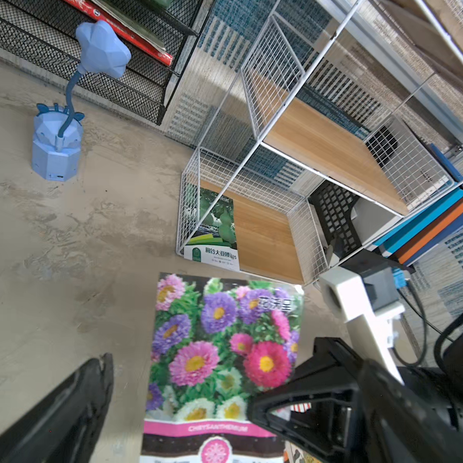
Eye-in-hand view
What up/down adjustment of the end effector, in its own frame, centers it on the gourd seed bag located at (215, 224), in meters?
down 0.149

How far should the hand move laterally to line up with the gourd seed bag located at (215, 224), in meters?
left 0.036

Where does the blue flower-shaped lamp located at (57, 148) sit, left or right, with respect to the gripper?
left

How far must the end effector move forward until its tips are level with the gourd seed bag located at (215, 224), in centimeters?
40.8

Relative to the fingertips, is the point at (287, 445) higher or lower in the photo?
lower

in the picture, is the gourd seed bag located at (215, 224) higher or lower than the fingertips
higher

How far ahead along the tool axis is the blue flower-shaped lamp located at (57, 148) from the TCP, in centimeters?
31.4

